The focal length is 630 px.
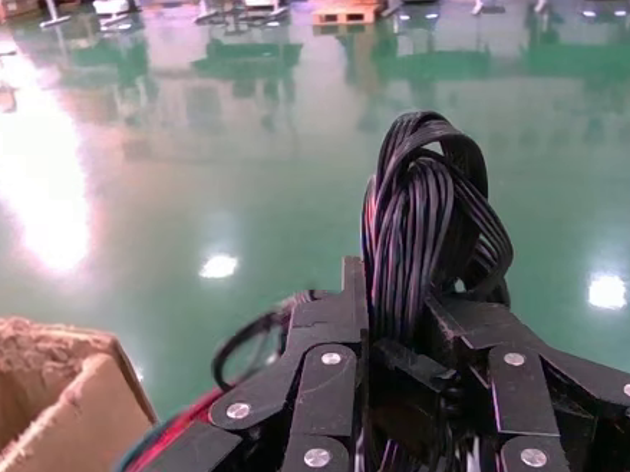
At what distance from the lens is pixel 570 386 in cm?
10.9

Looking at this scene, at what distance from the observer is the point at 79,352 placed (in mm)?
373

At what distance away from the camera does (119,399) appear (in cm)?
35.8

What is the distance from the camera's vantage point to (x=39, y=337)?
383mm

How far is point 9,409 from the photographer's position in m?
0.393

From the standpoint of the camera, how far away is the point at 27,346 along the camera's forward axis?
386 millimetres

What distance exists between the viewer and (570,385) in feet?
0.359

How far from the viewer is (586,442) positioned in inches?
4.21

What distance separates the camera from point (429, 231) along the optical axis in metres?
0.143
